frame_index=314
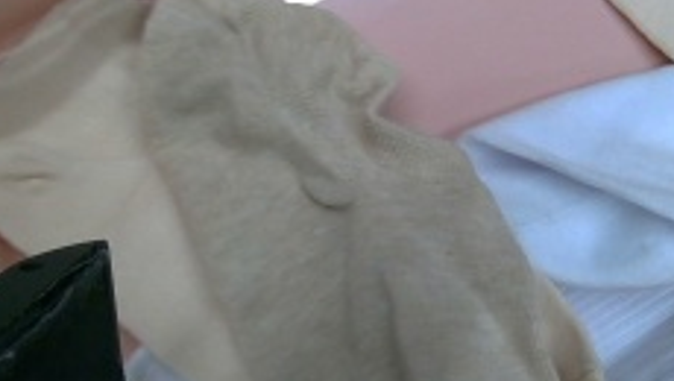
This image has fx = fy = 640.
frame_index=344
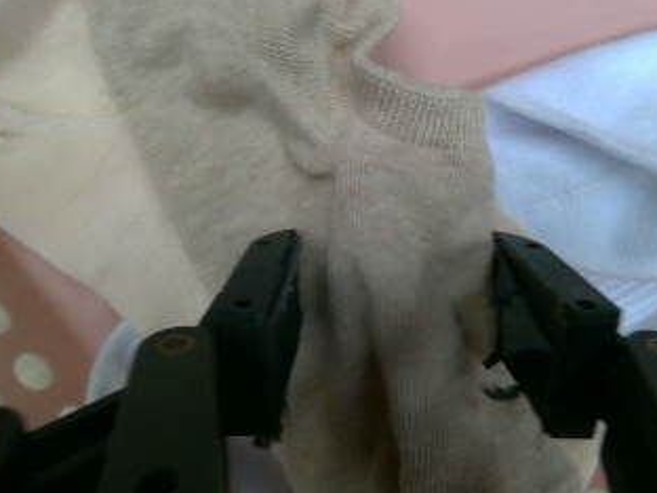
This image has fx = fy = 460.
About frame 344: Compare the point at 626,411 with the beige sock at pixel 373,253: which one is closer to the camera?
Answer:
The point at 626,411.
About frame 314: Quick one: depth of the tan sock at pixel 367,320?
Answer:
Approximately 14.9 centimeters.
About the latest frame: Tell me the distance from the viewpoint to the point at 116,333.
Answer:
Approximately 11.4 centimeters.
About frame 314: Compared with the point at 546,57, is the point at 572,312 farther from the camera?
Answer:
No.
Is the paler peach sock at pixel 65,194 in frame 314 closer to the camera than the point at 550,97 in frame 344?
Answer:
No.
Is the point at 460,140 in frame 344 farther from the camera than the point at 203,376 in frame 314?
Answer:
No.
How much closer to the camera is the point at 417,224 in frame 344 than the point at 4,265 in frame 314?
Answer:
7.9 centimeters.
